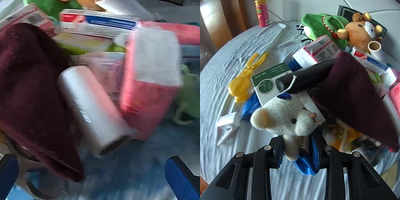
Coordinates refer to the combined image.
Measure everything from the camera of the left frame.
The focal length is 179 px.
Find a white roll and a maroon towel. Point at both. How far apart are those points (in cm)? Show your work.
White roll: pixel (93, 106), depth ≈ 17.5 cm
Maroon towel: pixel (29, 89), depth ≈ 18.1 cm
Difference across the image ≈ 6.9 cm
Depth difference = 18.1 - 17.5 = 0.6 cm
Straight-line distance = sqrt(difference across the image^2 + depth difference^2) = sqrt(6.9^2 + 0.6^2) = 6.9 cm
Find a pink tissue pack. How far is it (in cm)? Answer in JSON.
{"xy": [148, 89], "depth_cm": 14.1}
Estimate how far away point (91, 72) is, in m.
0.209
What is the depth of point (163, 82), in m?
0.136
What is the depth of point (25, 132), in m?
0.153
